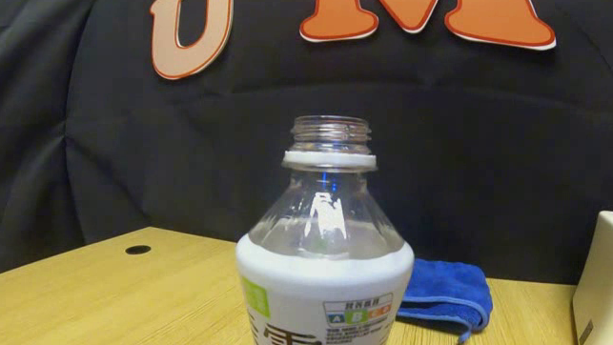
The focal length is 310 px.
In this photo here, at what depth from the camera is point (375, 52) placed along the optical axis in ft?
1.290

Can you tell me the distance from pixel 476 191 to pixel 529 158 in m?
0.094

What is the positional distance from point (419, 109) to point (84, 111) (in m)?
0.950

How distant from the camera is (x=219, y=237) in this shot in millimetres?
610

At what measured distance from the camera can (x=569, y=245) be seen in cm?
31.0

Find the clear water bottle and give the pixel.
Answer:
(320,338)

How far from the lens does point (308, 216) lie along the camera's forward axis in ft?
0.290

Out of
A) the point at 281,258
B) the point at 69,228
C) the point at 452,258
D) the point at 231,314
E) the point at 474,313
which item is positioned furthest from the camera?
the point at 69,228

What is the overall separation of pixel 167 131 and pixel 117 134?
0.715 feet

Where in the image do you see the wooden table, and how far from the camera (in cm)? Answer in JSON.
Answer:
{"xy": [81, 328], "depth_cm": 26.3}

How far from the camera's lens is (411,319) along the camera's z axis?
29.5 centimetres

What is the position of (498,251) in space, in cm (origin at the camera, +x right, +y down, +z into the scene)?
(27.8, 11.5, 36.7)

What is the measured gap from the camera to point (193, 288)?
40.2 cm

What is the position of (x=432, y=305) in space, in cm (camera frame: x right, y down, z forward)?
(13.5, 15.4, 27.6)

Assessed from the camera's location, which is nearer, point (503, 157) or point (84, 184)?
point (503, 157)

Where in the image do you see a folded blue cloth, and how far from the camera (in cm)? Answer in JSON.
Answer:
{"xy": [445, 290], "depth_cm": 28.1}

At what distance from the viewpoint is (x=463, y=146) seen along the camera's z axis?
0.368 metres

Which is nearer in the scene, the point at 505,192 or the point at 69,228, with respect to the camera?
the point at 505,192

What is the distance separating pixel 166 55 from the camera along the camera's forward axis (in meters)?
0.591

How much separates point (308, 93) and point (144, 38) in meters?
0.509
